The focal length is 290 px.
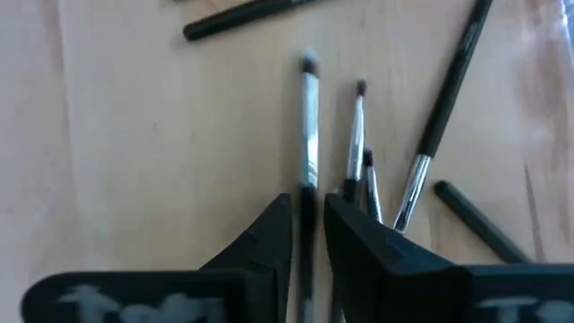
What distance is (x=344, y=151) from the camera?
0.369ft

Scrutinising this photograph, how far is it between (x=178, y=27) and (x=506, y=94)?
13.3 cm

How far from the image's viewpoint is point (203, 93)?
11.0 cm

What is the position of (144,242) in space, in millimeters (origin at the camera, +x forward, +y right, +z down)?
(106, -51, 31)

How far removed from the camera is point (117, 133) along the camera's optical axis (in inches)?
4.20

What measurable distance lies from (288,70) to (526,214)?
11.2cm

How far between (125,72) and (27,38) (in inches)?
1.45

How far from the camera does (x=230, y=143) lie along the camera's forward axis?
11.0 cm

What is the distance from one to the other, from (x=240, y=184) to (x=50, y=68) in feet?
0.268

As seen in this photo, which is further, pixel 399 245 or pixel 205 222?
pixel 205 222

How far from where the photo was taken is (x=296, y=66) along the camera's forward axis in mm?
112

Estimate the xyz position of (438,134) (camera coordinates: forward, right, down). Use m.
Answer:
(0.111, 0.059, -0.010)

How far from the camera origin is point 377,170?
0.113 m

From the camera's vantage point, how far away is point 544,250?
117 mm

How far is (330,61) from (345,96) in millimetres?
15

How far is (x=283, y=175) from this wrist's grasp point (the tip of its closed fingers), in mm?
17

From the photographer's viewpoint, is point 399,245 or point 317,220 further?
point 317,220

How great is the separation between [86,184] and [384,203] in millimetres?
111

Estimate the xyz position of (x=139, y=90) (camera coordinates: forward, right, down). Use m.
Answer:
(0.108, -0.054, -0.026)

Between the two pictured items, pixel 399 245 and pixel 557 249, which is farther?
pixel 557 249

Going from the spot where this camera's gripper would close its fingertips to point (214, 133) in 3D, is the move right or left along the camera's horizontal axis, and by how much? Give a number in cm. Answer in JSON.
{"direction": "left", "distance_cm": 3.7}

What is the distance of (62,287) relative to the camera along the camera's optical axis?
0.035 metres

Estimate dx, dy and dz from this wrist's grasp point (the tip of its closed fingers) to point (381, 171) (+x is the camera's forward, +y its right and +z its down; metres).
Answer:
(0.004, 0.027, -0.014)

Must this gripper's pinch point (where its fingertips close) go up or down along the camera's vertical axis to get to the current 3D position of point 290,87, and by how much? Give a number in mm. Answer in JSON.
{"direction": "up", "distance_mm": 46}

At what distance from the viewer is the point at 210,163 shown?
0.109 m
